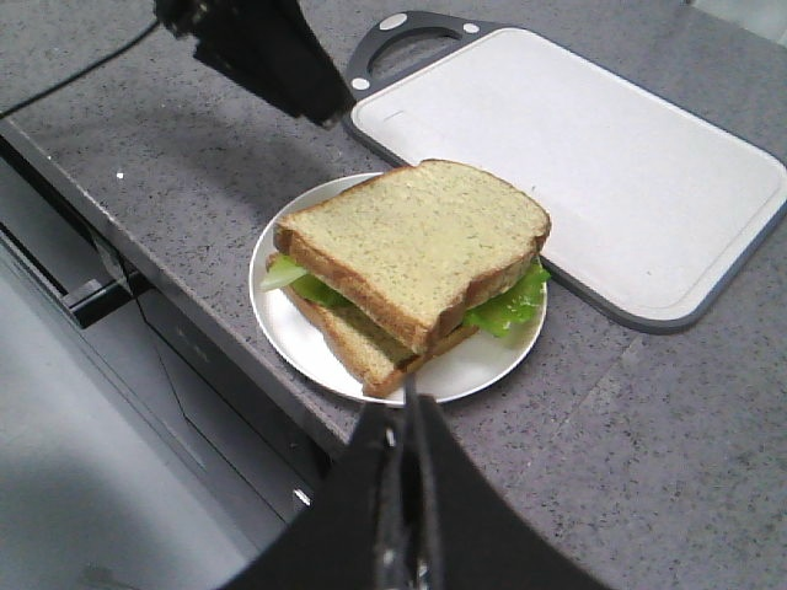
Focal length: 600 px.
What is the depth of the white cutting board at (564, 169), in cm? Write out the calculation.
Real size ≈ 30.8 cm
Edge pixels: (395, 81), (741, 261)
Size in the image = √((741 − 395)² + (261 − 81)²) = 390 px
Depth = focal length × real size ÷ size in the image = 600 × 30.8 ÷ 390 = 47.4 cm
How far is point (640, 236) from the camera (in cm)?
43.2
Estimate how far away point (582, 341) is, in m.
0.38
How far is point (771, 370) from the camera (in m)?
0.38
